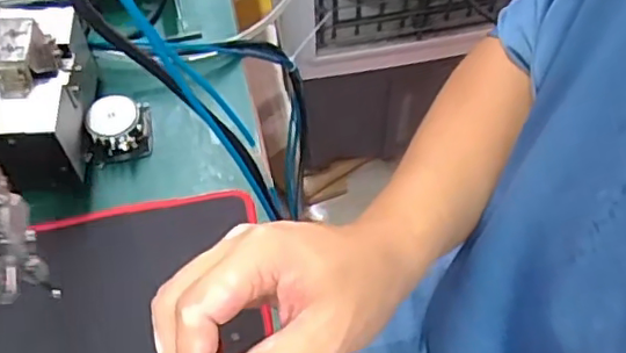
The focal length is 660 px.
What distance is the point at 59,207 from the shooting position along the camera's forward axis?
0.513 meters

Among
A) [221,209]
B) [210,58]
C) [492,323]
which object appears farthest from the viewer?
[210,58]

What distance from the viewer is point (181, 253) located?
50.6 cm

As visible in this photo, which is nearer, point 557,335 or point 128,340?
point 557,335

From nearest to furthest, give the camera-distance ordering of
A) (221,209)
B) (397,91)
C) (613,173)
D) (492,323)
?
1. (613,173)
2. (492,323)
3. (221,209)
4. (397,91)

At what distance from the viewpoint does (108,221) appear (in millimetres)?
510

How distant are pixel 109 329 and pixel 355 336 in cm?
22.4

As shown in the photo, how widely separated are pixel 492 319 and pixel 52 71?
35.4 cm

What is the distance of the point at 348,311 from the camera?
1.057 ft

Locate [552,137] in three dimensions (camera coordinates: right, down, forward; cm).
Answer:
(12.4, -2.0, 34.0)

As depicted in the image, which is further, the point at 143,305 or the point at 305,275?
the point at 143,305

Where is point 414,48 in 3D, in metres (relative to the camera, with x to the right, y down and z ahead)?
(0.159, -0.201, 1.035)

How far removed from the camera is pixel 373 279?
33.6cm

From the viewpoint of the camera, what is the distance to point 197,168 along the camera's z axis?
536 millimetres

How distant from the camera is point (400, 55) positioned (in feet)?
3.414

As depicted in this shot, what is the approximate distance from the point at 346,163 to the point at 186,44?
0.745 m

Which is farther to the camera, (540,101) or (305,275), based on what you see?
(540,101)

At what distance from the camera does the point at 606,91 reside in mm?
299

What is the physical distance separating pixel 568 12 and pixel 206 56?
0.348 meters

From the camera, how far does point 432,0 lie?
39.04 inches

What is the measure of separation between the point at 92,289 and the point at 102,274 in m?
0.014

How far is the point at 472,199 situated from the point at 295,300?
13.6cm

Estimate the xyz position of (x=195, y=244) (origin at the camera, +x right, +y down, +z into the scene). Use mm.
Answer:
(-90, 52, 507)
